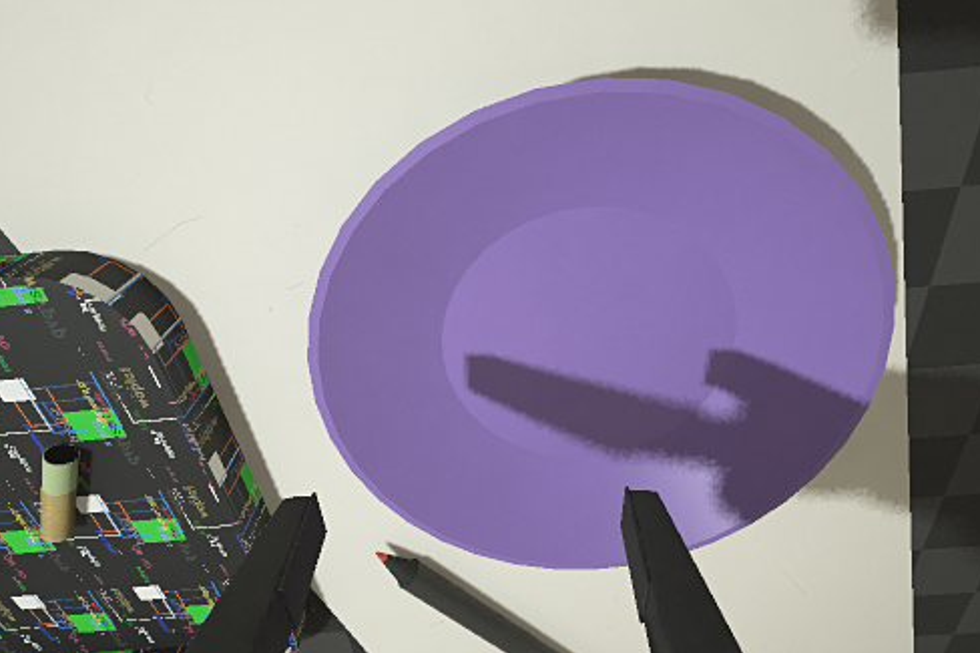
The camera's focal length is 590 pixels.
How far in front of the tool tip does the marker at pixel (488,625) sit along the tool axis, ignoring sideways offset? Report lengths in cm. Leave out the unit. 5.8
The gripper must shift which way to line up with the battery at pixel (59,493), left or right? left
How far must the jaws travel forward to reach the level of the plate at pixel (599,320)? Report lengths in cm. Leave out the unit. 7.0
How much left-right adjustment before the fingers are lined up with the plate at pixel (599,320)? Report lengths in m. 0.038 right
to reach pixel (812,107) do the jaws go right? Yes
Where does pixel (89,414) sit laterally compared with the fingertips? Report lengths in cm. 14.0 left
